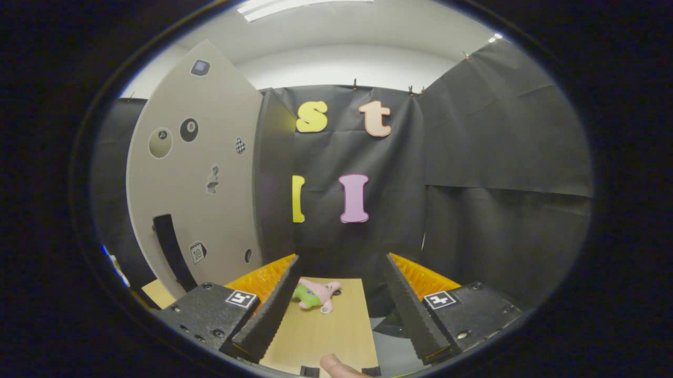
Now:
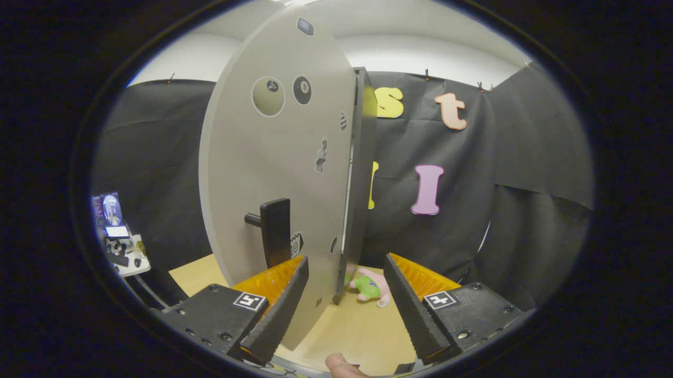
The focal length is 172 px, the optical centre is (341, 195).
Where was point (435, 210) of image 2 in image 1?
[365, 217]
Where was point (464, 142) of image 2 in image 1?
[388, 148]
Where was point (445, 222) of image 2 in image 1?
[378, 228]
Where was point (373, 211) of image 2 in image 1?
[302, 224]
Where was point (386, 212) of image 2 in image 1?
[316, 224]
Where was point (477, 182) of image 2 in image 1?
[406, 186]
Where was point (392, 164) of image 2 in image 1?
[318, 177]
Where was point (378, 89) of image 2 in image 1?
[304, 104]
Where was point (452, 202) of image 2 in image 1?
[384, 208]
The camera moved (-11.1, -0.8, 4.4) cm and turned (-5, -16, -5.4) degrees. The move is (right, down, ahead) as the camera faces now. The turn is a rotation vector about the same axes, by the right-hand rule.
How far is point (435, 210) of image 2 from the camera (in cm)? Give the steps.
In image 1: (365, 217)
Lens distortion: too large to triangulate
Depth by eye ≈ 70.6 cm
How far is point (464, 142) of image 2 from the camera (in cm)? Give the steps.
In image 1: (388, 148)
Lens distortion: too large to triangulate
Depth by eye ≈ 61.1 cm
